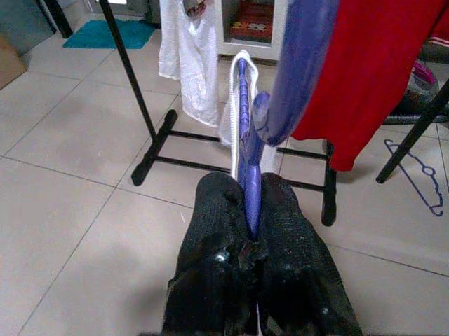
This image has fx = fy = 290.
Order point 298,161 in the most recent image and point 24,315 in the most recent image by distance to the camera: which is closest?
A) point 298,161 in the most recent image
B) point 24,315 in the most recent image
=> B) point 24,315 in the most recent image
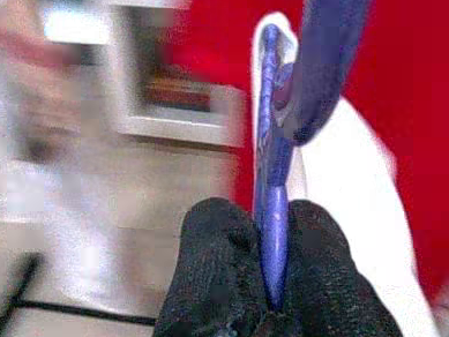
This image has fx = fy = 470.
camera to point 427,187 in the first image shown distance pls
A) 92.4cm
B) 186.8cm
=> A) 92.4cm
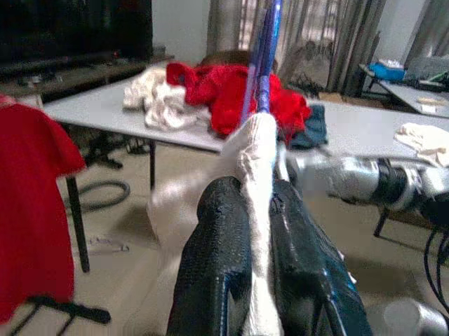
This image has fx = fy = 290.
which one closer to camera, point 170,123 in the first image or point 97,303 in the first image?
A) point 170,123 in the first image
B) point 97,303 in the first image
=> B) point 97,303 in the first image
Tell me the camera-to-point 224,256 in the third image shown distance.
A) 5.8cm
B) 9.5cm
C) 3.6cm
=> A) 5.8cm
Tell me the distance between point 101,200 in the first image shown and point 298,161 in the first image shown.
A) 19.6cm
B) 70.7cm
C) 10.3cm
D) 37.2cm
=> B) 70.7cm
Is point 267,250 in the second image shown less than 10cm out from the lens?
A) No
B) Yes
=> B) Yes
